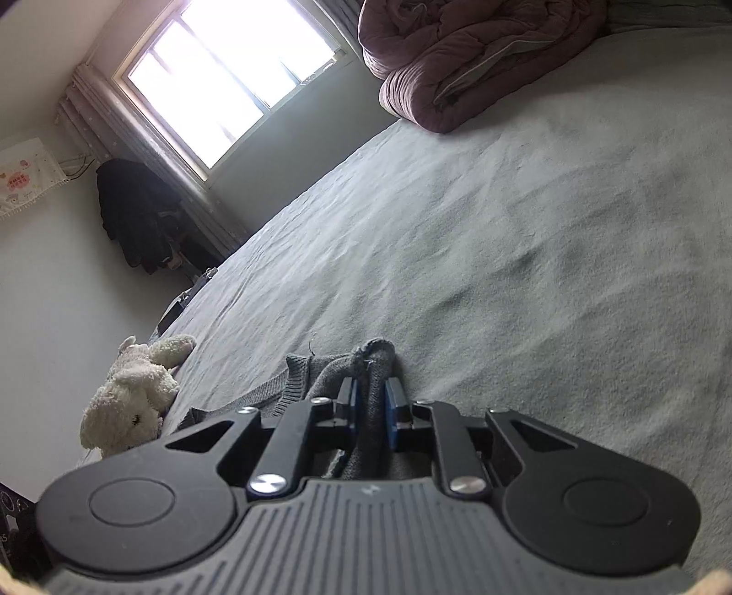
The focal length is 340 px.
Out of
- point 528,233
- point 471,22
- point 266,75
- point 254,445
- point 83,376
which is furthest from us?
point 266,75

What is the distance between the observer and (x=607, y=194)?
5.64 inches

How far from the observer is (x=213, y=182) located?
6.947 ft

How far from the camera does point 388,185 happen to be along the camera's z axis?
1.467 ft

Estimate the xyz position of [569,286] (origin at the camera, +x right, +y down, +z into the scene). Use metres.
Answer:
(0.085, -0.007, 0.126)

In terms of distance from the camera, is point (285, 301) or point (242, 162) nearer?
point (285, 301)

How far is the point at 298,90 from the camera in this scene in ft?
6.00

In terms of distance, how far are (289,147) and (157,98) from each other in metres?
1.22

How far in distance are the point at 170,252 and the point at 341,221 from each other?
2043 mm

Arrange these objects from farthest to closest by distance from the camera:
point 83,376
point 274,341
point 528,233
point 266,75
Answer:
point 266,75, point 83,376, point 274,341, point 528,233

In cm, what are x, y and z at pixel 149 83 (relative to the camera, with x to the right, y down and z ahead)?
(-167.4, -167.4, 177.2)

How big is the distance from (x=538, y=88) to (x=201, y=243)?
2.36 metres

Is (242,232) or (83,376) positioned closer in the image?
(83,376)

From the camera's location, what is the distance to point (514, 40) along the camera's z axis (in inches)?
14.18

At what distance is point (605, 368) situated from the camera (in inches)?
3.59

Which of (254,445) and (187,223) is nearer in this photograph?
(254,445)

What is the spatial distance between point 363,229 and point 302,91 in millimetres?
1981

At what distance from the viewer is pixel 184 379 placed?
467 mm

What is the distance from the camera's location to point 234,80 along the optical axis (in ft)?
6.07

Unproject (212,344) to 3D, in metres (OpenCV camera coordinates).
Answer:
(-0.235, 0.063, 0.472)

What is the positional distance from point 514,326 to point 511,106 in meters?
0.38

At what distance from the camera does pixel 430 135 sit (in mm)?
527

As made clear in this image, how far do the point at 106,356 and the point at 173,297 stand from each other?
0.74 meters
